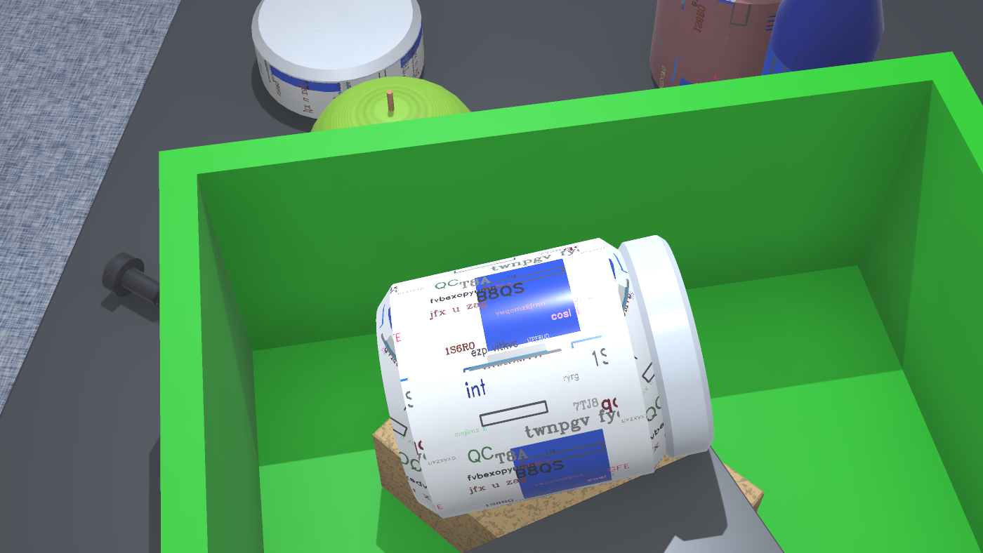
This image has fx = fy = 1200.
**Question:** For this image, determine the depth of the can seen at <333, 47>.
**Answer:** 23.0 in.

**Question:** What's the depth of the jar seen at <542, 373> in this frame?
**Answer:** 13.8 in.

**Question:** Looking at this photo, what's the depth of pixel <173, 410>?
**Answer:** 14.5 in.

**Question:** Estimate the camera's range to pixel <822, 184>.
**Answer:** 19.3 in.

